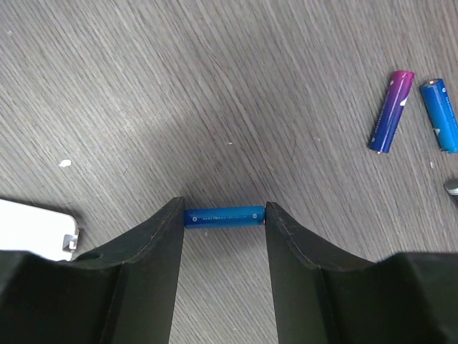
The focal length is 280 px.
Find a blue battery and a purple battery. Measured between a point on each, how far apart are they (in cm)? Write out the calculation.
Blue battery: pixel (237, 216), depth ≈ 14.4 cm
Purple battery: pixel (401, 82), depth ≈ 14.2 cm
Gap across the image ≈ 10.8 cm
Depth gap = 14.4 − 14.2 = 0.2 cm
Total distance = √(gap across the image² + depth gap²) = √(10.8² + 0.2²) = 10.8 cm
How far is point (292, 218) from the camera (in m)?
0.114
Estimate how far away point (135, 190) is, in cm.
14.7
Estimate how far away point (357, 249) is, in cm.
17.4
